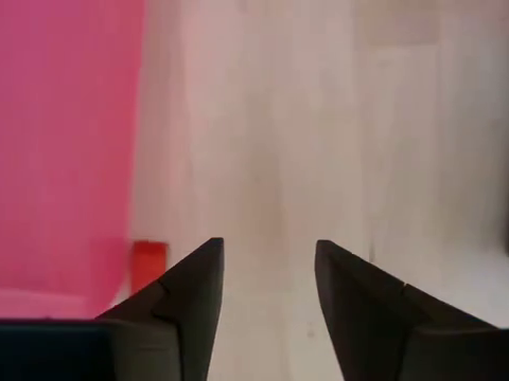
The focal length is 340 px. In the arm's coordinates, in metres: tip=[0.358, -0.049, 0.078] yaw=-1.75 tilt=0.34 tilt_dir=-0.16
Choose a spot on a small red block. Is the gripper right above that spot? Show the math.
Small red block: at (146, 264)
Where the gripper would land: (255, 224)
Error right in the picture ≈ -0.065 m
Error up in the picture ≈ -0.024 m
Picture right, in the arm's axes = (cos(yaw), sin(yaw)) = (cos(-1.75), sin(-1.75)) = (-0.178, -0.984)
Picture up, in the arm's axes = (-sin(yaw), cos(yaw)) = (0.984, -0.178)
Move = error right * picture right + error up * picture up = -0.065 * (-0.178, -0.984) + (-0.024) * (0.984, -0.178) = (-0.012, 0.068) m
Goal = tip + move = (0.358, -0.049) + (-0.012, 0.068) = (0.346, 0.019) m
Distance to move = sqrt((-0.012)^2 + 0.068^2) = 0.069 m
Lined up (within 0.02 m)? 0.069 >= 0.02, so no
